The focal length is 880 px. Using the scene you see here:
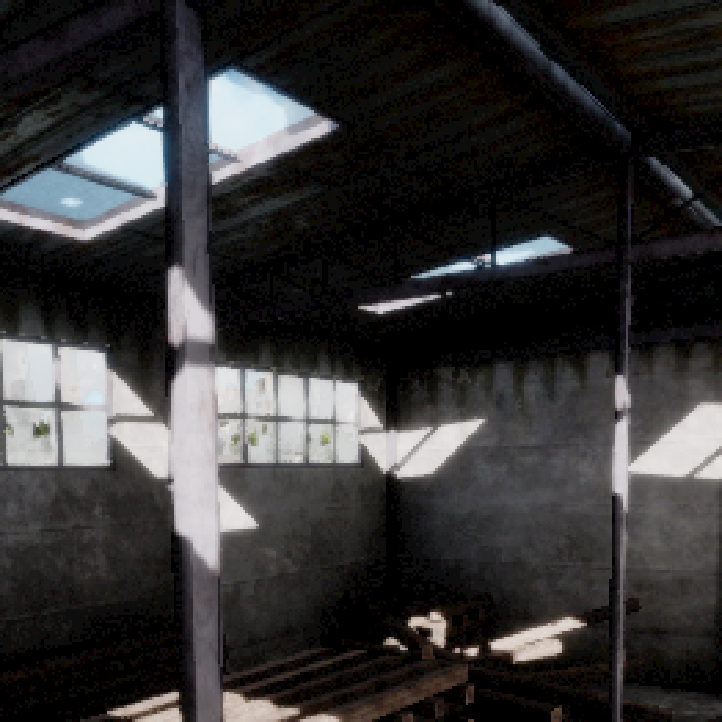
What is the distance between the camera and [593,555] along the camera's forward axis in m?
19.6

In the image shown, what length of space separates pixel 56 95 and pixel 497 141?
5309 millimetres

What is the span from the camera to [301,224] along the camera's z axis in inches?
537

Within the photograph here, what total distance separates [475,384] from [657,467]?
14.9 ft

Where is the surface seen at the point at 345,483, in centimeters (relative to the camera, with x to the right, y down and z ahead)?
(-43, 302, 2081)

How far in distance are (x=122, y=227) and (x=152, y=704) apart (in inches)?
261

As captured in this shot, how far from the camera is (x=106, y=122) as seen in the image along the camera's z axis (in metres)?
9.75

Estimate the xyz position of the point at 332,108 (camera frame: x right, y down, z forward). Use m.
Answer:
(-0.40, -2.51, 10.28)

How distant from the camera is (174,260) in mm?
5047

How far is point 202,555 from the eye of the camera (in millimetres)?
4916

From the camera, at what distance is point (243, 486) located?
17.6m

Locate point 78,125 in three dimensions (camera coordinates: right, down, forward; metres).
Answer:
(-3.00, -2.33, 9.71)

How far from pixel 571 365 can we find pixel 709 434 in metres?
3.23

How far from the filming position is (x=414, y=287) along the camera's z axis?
13.6 metres

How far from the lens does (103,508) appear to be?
47.3 ft

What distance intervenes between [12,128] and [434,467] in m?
14.4

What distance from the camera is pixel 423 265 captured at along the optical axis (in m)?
16.7
